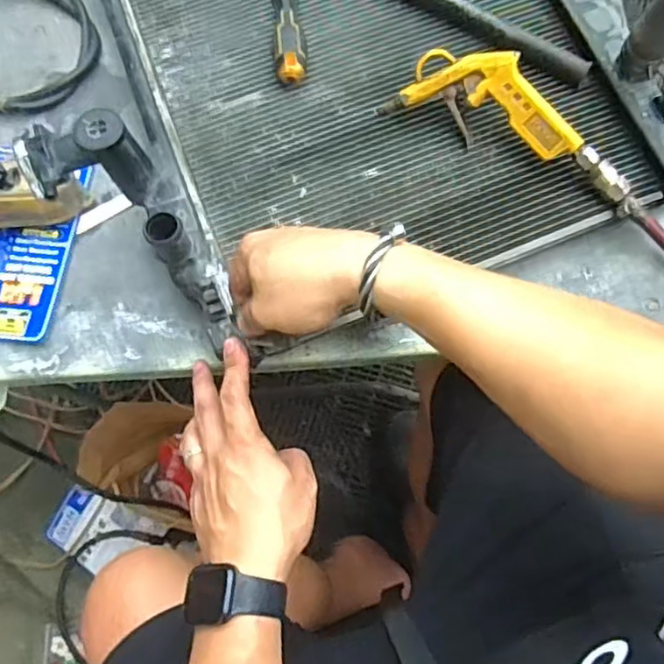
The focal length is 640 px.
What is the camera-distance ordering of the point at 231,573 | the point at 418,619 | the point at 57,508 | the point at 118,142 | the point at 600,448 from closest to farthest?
the point at 600,448, the point at 231,573, the point at 118,142, the point at 418,619, the point at 57,508

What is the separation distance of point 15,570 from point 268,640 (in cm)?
89.8

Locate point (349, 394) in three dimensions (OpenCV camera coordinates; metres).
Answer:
(0.036, 0.111, 1.163)

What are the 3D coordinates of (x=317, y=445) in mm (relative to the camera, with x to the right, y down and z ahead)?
(-22, 200, 1158)

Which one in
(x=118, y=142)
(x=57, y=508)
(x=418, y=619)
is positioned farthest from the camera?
(x=57, y=508)

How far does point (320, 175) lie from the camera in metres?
0.557

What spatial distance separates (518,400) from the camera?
36.5 centimetres

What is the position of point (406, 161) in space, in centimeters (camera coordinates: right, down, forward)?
(6.7, -15.1, 55.4)

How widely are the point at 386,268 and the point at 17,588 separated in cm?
104.5

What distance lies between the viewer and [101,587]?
0.592 meters

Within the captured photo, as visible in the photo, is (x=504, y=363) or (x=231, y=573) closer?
(x=504, y=363)

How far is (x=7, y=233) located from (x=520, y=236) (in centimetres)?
46.4

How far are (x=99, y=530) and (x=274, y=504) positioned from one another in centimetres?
79.2

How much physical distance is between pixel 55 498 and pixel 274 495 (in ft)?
2.782

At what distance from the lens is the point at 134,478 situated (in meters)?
1.062

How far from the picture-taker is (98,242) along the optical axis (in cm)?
60.4

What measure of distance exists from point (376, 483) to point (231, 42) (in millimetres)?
786

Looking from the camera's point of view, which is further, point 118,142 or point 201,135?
point 201,135

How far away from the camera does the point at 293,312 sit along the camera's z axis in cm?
41.8

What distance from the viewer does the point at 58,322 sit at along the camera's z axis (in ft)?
1.907

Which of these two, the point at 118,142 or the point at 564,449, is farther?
the point at 118,142

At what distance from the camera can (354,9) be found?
60.2cm

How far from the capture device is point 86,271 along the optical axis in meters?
0.593
